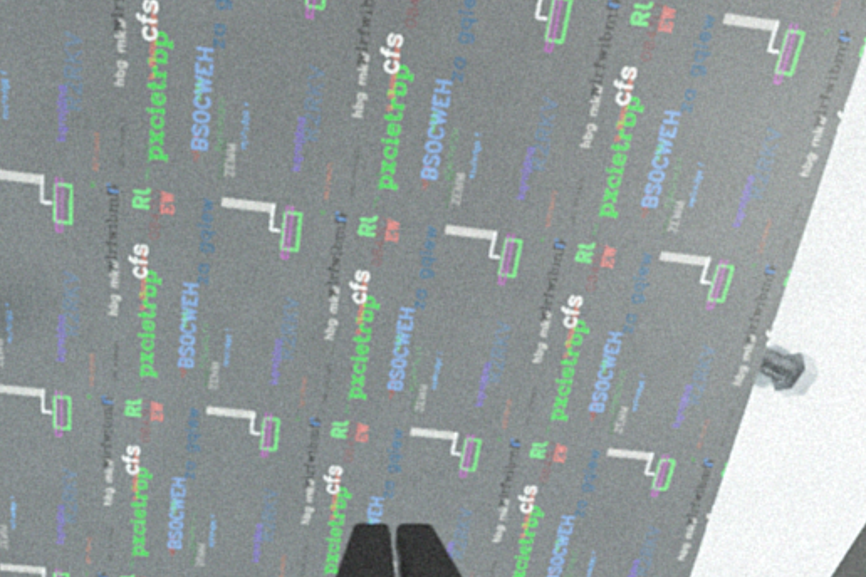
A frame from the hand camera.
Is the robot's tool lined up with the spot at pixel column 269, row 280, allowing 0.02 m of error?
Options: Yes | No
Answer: No
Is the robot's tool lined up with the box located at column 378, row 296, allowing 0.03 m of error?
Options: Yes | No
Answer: Yes
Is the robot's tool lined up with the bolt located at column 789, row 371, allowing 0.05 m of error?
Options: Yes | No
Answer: No
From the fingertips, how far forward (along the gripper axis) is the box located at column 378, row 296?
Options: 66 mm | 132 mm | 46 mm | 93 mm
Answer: 93 mm
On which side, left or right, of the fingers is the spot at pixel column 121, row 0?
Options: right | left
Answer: left
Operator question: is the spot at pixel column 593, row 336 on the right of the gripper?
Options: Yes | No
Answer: Yes
